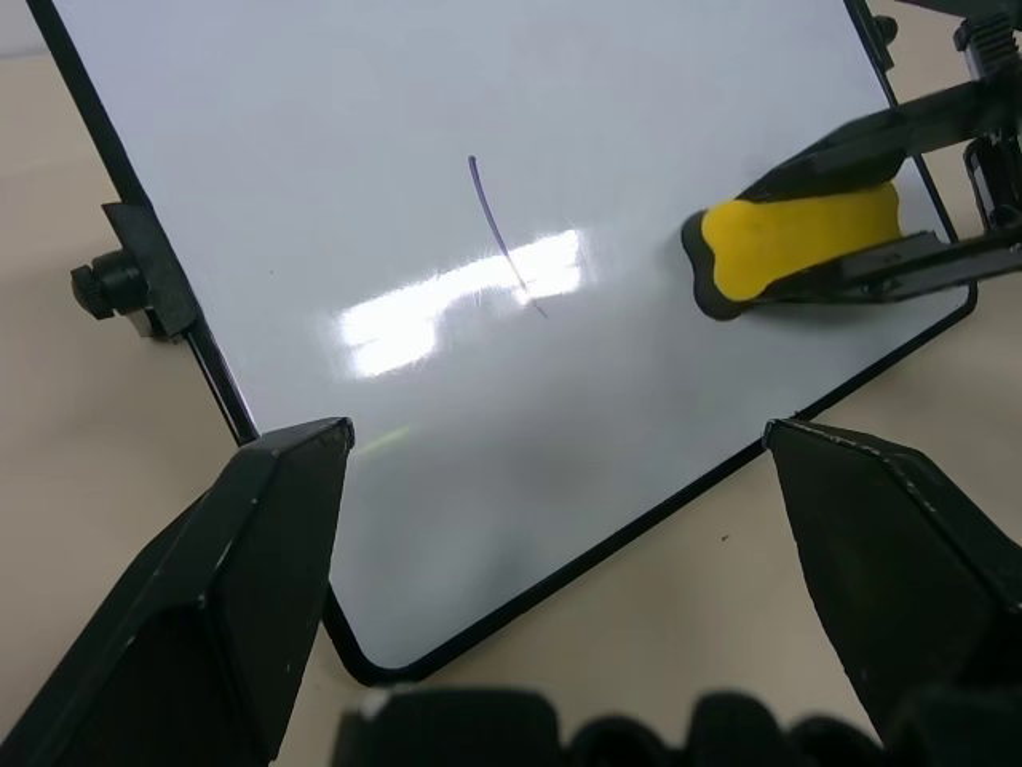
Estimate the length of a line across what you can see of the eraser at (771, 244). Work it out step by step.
Actual size: about 6.8 cm
Opposite edges: (694, 274), (898, 195)
Apparent size = sqrt((898 - 694)^2 + (274 - 195)^2) = 219 px
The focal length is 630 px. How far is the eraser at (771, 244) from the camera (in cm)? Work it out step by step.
Distance from the camera = focal length * actual size / apparent size = 630 * 6.8 / 219 = 19.6 cm
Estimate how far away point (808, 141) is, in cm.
23.4
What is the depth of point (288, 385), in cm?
15.0
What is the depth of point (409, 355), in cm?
16.3
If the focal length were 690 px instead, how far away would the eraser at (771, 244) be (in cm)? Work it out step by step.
Distance from the camera = focal length * actual size / apparent size = 690 * 6.8 / 219 = 21.4 cm
